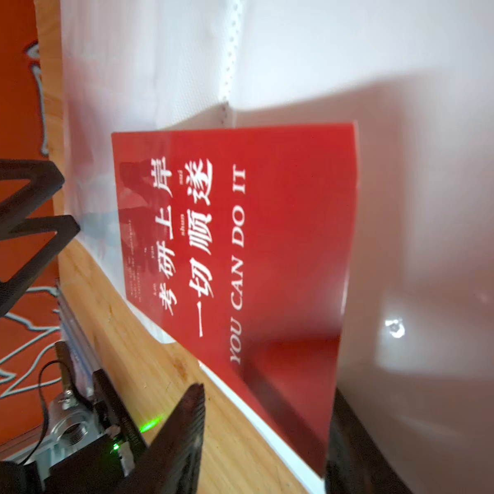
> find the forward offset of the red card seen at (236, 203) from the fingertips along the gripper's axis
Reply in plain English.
I'd say 0.8in.
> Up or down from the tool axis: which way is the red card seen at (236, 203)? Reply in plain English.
It's up in the gripper's frame.
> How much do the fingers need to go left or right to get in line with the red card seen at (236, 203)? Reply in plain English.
Should be 0.4in to the left.
